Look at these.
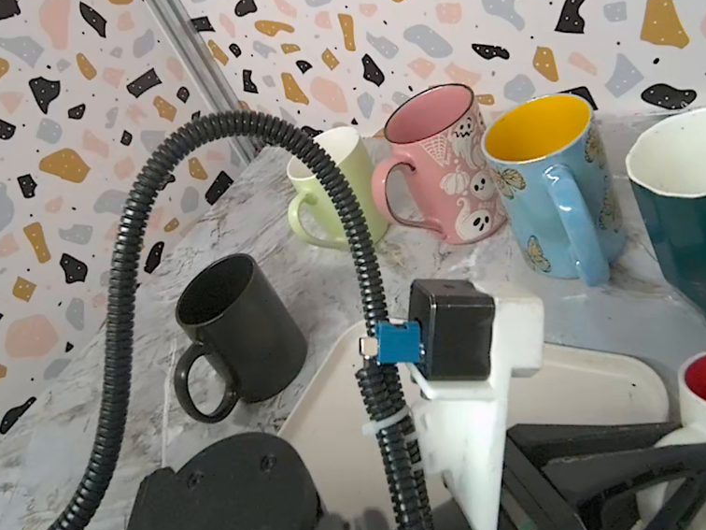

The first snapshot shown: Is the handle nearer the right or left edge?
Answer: right
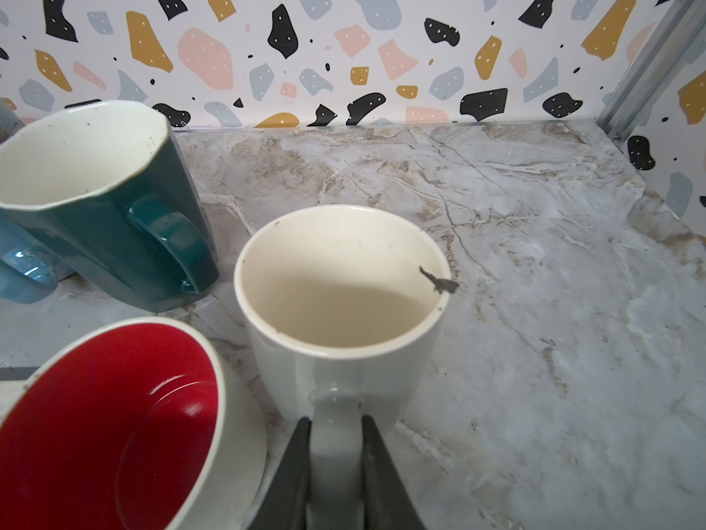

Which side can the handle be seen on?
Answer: left
